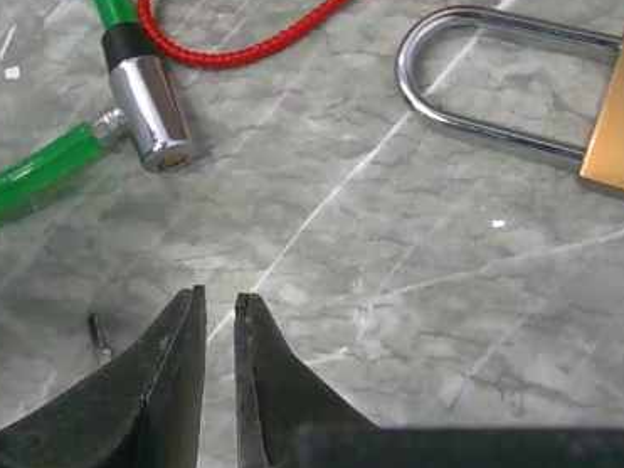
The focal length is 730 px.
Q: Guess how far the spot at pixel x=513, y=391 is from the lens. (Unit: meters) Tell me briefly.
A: About 0.242 m from the camera.
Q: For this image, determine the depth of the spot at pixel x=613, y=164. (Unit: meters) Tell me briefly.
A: It's 0.238 m away.
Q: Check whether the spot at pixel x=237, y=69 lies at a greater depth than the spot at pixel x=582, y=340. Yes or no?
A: Yes.
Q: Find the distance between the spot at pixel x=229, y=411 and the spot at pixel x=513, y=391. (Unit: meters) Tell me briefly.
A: They're about 0.095 m apart.
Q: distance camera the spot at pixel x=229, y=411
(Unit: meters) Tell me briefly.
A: 0.254 m from the camera.
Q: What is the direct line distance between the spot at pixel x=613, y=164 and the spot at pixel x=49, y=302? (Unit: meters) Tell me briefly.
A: Best guess: 0.203 m.
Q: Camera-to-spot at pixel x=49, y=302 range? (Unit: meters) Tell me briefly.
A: The depth is 0.271 m.
